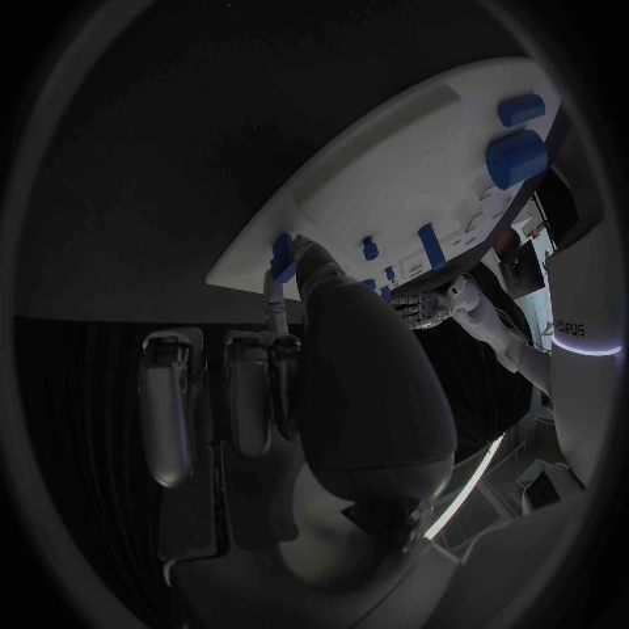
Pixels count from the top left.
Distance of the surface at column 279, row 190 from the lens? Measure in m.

Its depth is about 0.102 m.

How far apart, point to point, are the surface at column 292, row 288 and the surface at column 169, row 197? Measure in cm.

It comes to 17.1 cm.

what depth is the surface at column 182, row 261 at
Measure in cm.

The surface at column 182, row 261 sits about 12.5 cm away.

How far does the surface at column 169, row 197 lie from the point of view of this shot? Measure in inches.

The camera is 3.0 in from the surface at column 169, row 197.

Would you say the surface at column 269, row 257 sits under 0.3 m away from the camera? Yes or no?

yes

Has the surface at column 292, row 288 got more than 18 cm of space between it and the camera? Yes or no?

yes

